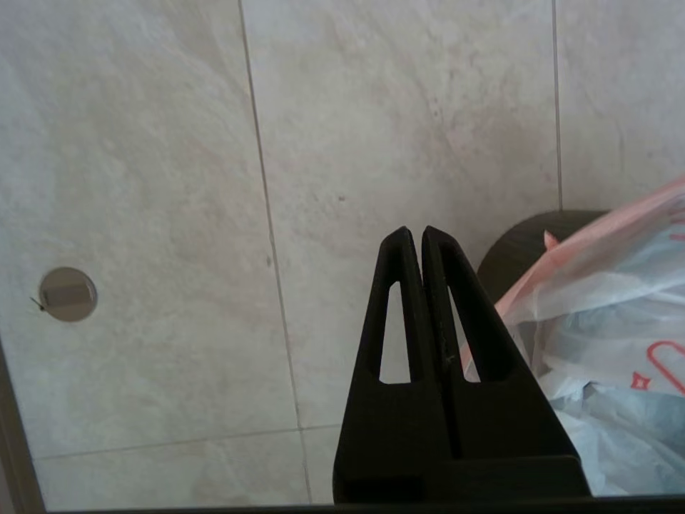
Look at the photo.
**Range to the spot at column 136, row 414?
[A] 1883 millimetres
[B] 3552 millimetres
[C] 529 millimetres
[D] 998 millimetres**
C

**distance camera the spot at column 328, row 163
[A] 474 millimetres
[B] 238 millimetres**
A

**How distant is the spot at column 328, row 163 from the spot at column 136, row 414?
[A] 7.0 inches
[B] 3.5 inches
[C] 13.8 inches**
C

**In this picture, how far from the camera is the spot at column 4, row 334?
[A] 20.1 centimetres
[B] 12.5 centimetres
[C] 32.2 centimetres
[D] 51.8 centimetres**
D

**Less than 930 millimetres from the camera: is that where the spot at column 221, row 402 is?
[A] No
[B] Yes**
B

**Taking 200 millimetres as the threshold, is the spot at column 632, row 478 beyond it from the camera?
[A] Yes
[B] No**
A

